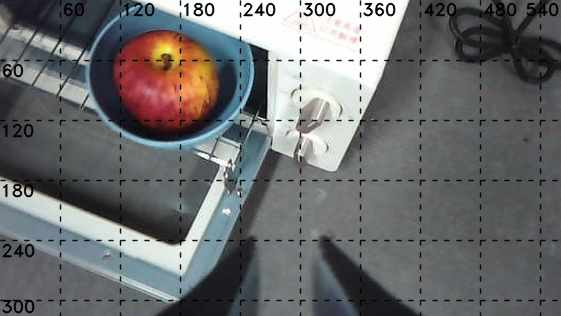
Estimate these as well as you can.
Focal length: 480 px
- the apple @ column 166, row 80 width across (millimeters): 70
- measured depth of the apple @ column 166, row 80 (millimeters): 332
